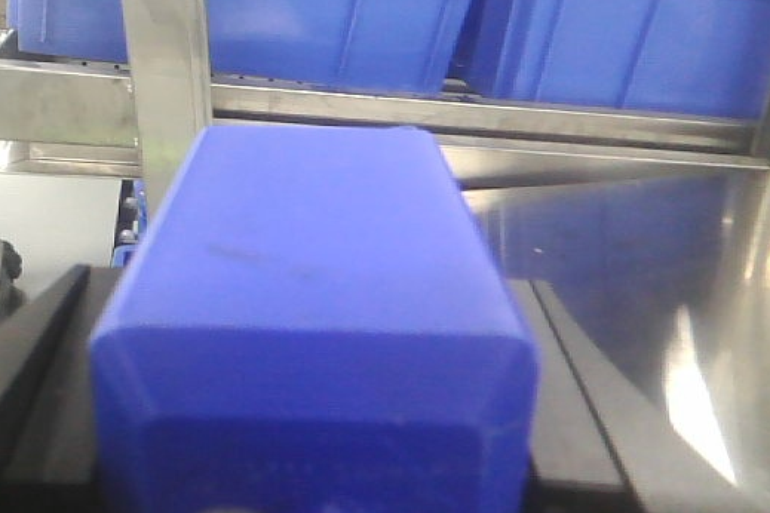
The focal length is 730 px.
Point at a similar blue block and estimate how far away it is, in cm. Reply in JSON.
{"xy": [304, 331], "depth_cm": 6.7}
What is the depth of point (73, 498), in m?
0.07
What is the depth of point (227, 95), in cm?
63.7
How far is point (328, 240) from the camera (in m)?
0.08
